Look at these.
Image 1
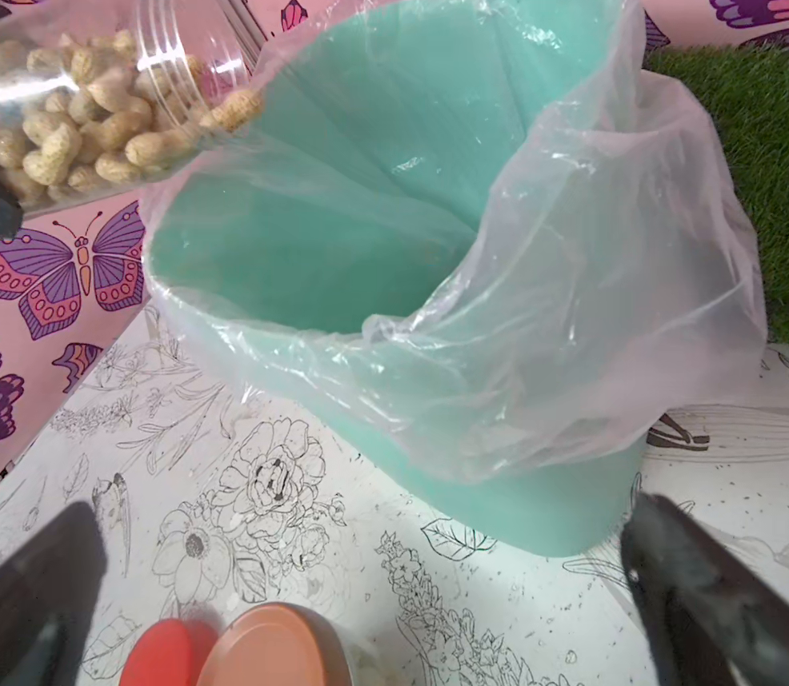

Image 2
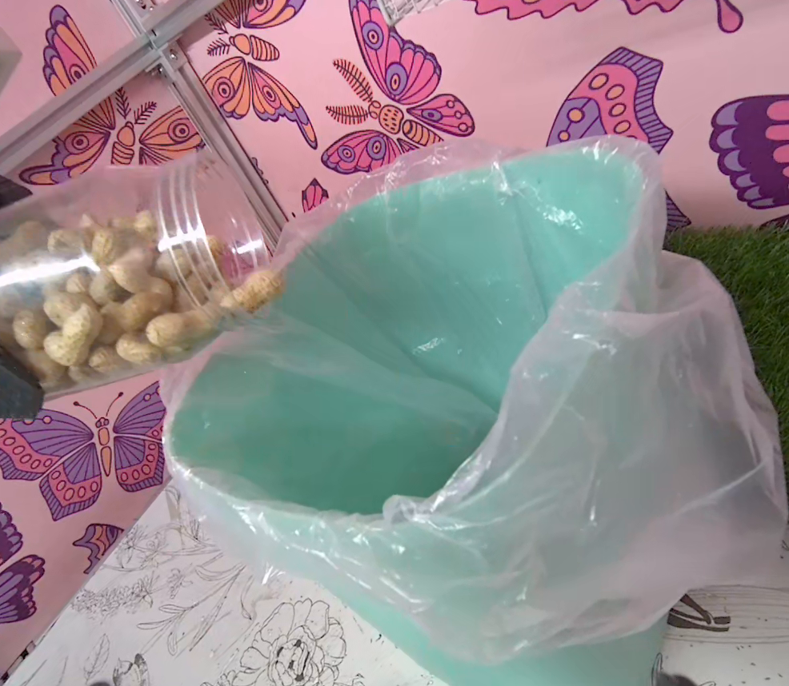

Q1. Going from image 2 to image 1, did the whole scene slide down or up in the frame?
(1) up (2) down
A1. (1)

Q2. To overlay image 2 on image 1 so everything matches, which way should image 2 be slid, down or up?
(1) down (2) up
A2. (2)

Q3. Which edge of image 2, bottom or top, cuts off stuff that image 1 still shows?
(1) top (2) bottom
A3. (2)

